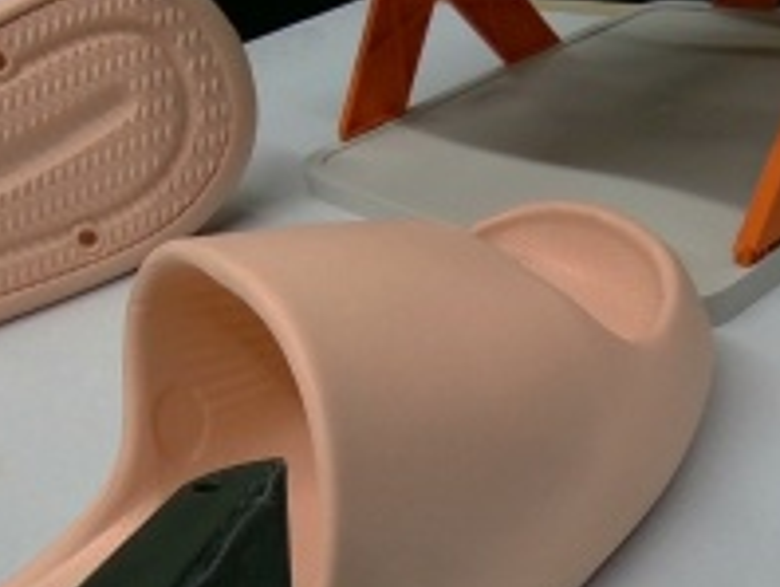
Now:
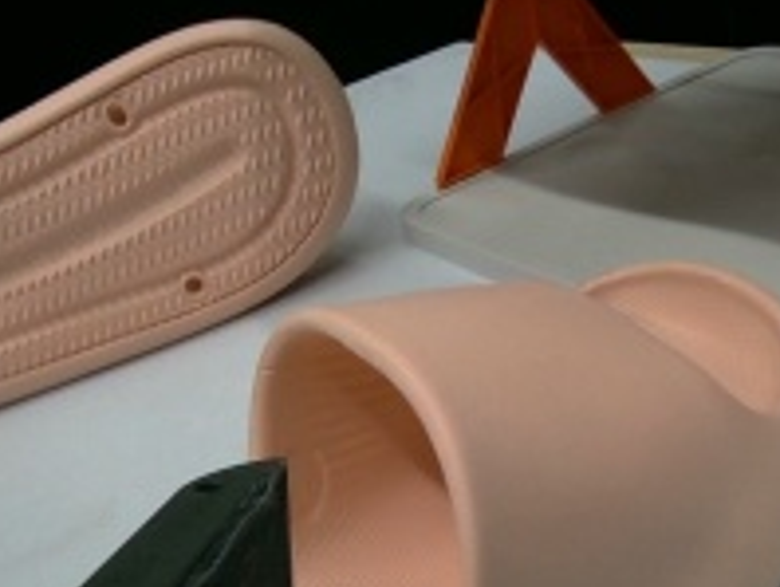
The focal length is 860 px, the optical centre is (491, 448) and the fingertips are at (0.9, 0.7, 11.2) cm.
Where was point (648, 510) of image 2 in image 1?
[512, 432]
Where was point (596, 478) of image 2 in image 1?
[458, 401]
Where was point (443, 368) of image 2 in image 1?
[301, 293]
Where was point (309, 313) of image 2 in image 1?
[178, 246]
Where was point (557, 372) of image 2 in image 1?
[420, 299]
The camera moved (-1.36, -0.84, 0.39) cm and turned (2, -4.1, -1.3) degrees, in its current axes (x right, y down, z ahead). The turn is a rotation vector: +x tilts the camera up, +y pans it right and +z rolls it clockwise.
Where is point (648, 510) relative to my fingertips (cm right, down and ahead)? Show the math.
Same point in image 1: (512, 432)
Lens distortion: small
Without the rotation = (512, 432) rotated by (-2, 4.1, 1.3) degrees = (574, 463)
Parallax in x = 574 − 648 = -74 px
Pixels from centre = 574 − 491 = 83 px
Depth = (focal length × move right − pixels from centre × move ahead) / parallax = (860 × (-1.36) − 83 × 0.39) / (-74) = (-1169.6 − 32.37) / (-74) = -1201.97 / (-74) = 16.2 cm
Right of the camera = (x − centre x) × depth / focal length = (648 − 491) × 16.2 / 860 = 3.0 cm
Down from the camera = (y − centre y) × depth / focal length = (510 − 448) × 16.2 / 860 = 1.2 cm
Offset = (right, down, depth) − fingertips = (3.0, 1.2, 16.2) − (0.9, 0.7, 11.2) = (2.1, 0.5, 5.0) cm
Between the fingers? no
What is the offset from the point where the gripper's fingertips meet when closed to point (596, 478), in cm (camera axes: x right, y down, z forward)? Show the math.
Same point in image 1: (458, 401)
Lens distortion: small
Without the rotation = (458, 401) rotated by (-2, 4.1, 1.3) degrees = (520, 431)
Parallax in x = 520 − 596 = -76 px
Pixels from centre = 520 − 491 = 29 px
Depth = (focal length × move right − pixels from centre × move ahead) / parallax = (860 × (-1.36) − 29 × 0.39) / (-76) = (-1169.6 − 11.31) / (-76) = -1180.91 / (-76) = 15.5 cm
Right of the camera = (x − centre x) × depth / focal length = (596 − 491) × 15.5 / 860 = 1.9 cm
Down from the camera = (y − centre y) × depth / focal length = (478 − 448) × 15.5 / 860 = 0.5 cm
Offset = (right, down, depth) − fingertips = (1.9, 0.5, 15.5) − (0.9, 0.7, 11.2) = (1.0, -0.2, 4.3) cm
Between the fingers? no
